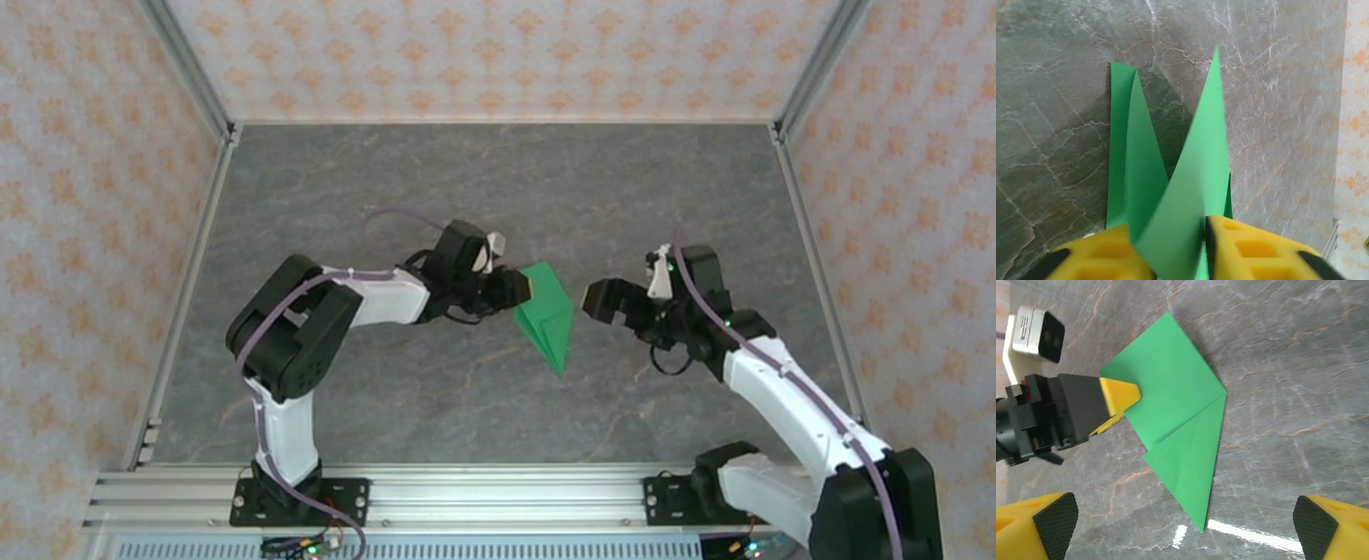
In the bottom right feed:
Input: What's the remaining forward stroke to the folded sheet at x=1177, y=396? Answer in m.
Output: 0.136
